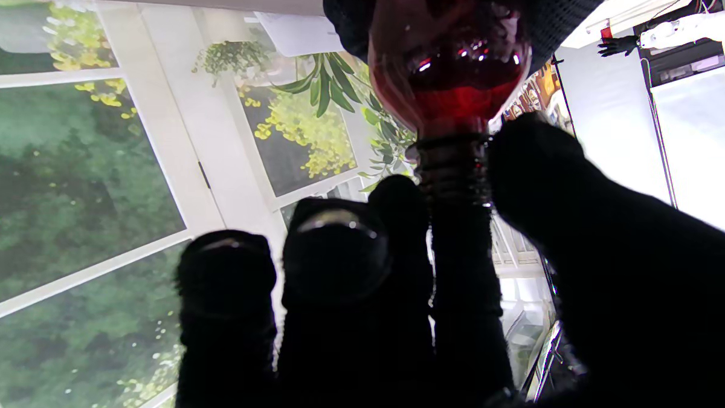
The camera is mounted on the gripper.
**Question:** What distance is pixel (x=199, y=95) from the camera at?
(1) 0.718 m
(2) 0.286 m
(3) 0.180 m
(4) 0.453 m
**Answer:** (4)

**Question:** Camera-to-pixel (x=77, y=280) range?
(1) 0.632 m
(2) 0.349 m
**Answer:** (2)

**Question:** the depth at pixel (x=35, y=233)?
(1) 0.330 m
(2) 0.064 m
(3) 0.111 m
(4) 0.191 m
**Answer:** (1)

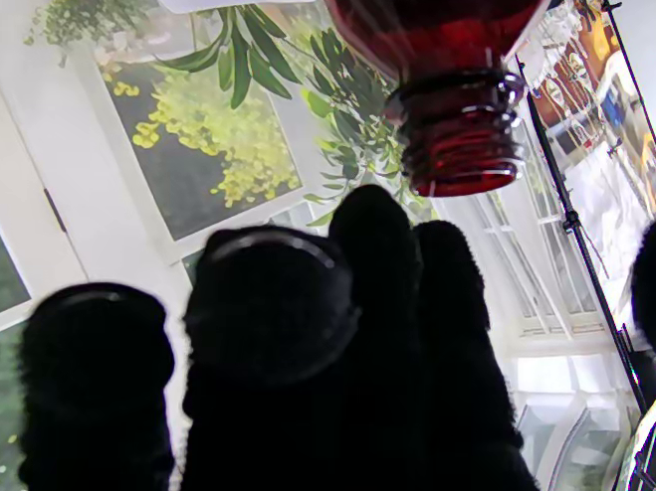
**Question:** What distance is pixel (x=630, y=110) from the camera at?
(1) 13.512 m
(2) 2.979 m
(3) 6.345 m
(4) 1.399 m
**Answer:** (2)

**Question:** Camera-to-pixel (x=315, y=4) range?
(1) 0.495 m
(2) 0.775 m
**Answer:** (2)

**Question:** the depth at pixel (x=33, y=294)?
(1) 0.205 m
(2) 0.904 m
(3) 0.431 m
(4) 0.098 m
**Answer:** (3)

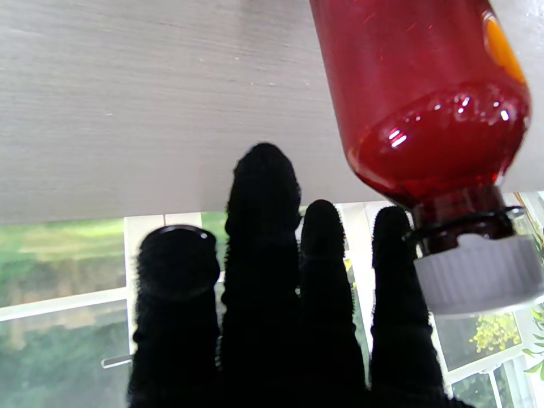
**Question:** What distance is pixel (x=334, y=199) from the camera at?
(1) 0.444 m
(2) 0.279 m
(3) 0.707 m
**Answer:** (1)

**Question:** Camera-to-pixel (x=258, y=41) range?
(1) 0.158 m
(2) 0.244 m
**Answer:** (1)

**Question:** the depth at pixel (x=216, y=32)?
(1) 0.309 m
(2) 0.150 m
(3) 0.638 m
(4) 0.072 m
**Answer:** (2)

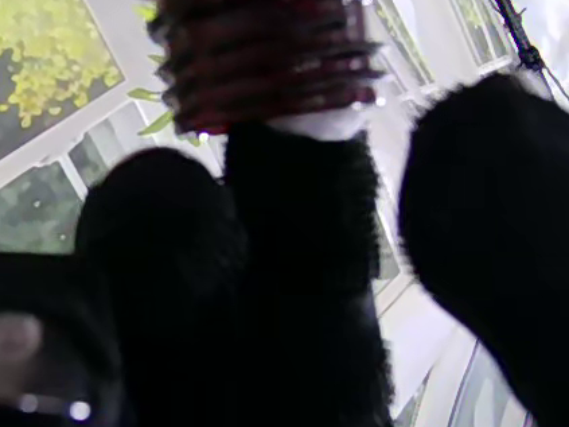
**Question:** What distance is pixel (x=31, y=0) from the camera at?
(1) 1.054 m
(2) 0.560 m
**Answer:** (2)

**Question:** Camera-to-pixel (x=97, y=78) range?
(1) 0.612 m
(2) 1.339 m
**Answer:** (1)

**Question:** the depth at pixel (x=219, y=119)?
(1) 0.104 m
(2) 0.049 m
**Answer:** (1)

